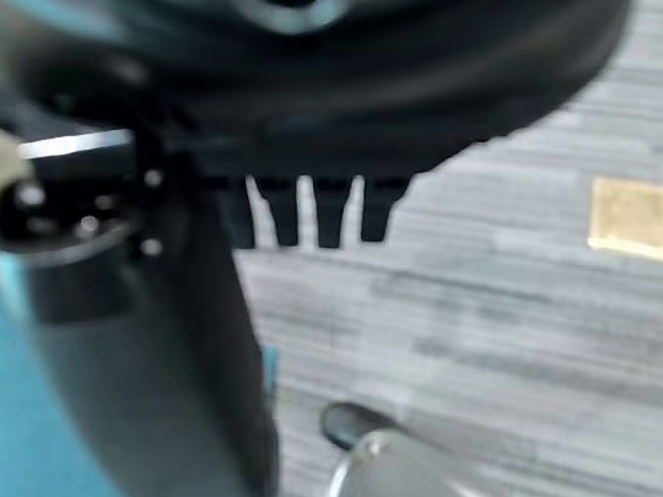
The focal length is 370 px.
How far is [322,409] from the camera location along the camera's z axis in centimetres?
57.9

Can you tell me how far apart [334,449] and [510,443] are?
0.255 meters

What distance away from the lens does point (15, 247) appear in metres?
0.057

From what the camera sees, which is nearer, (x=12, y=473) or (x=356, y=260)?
(x=12, y=473)

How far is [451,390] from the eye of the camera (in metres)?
0.555

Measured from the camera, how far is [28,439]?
30.9cm

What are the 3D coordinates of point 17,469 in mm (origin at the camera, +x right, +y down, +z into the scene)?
(-260, 183, 300)

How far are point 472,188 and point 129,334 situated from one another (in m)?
0.632

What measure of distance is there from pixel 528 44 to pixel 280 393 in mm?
613

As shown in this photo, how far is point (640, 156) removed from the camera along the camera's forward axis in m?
0.598

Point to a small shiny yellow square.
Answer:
(634, 219)

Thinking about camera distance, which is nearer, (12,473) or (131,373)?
(131,373)

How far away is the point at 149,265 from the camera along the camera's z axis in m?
0.061

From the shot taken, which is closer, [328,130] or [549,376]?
[328,130]

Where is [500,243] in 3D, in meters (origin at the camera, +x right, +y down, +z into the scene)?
(0.270, -0.008, 0.595)

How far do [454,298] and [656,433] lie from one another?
0.320 meters

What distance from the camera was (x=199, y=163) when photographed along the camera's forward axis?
6.9 centimetres

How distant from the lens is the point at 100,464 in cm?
7.7
